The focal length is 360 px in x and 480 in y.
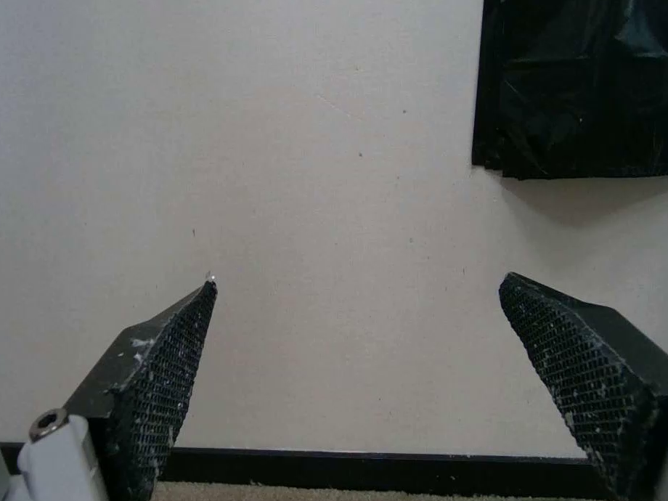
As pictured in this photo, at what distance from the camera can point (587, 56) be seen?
0.406 meters

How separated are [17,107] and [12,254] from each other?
188 millimetres

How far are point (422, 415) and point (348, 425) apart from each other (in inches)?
4.82

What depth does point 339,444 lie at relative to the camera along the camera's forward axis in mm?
598

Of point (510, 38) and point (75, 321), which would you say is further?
point (75, 321)

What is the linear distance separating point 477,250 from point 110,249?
579mm

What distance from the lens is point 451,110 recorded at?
0.483 metres

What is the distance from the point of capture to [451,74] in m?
0.474

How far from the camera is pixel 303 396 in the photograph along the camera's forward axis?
58.8 cm

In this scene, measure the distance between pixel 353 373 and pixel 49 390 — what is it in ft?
1.846

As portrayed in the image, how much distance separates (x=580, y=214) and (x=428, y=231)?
20.8cm

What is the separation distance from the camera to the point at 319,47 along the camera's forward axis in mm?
484

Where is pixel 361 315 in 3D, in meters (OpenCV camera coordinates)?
(0.044, 0.076, 0.552)

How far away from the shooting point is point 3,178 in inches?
22.29

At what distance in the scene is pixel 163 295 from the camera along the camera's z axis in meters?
0.577

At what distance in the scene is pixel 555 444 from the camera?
0.559 m

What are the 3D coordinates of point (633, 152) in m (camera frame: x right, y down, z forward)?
(0.363, -0.089, 0.429)

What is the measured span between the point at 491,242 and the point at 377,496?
1.198ft

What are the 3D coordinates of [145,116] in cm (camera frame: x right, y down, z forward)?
(-28.2, -15.0, 52.5)

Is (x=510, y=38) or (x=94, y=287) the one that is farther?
(x=94, y=287)
